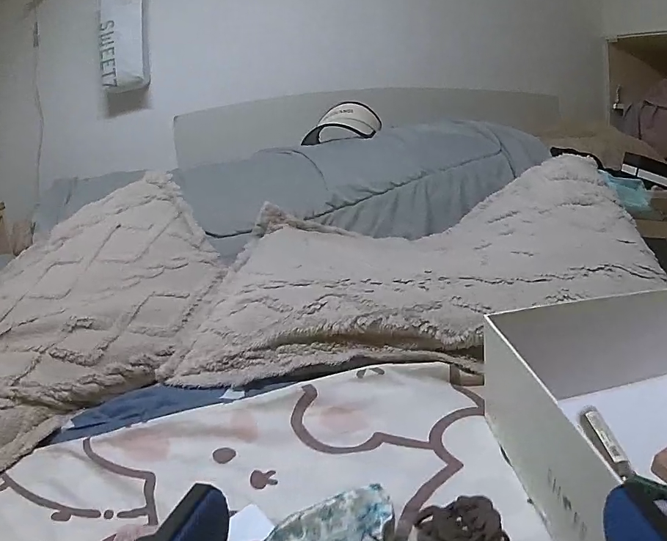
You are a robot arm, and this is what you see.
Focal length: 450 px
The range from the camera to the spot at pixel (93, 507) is 36.9 centimetres.
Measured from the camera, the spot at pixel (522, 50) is 122.7 centimetres away.
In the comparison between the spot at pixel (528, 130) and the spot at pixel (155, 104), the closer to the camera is the spot at pixel (155, 104).
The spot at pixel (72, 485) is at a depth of 39.7 centimetres.
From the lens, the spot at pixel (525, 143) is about 96.1 centimetres away.
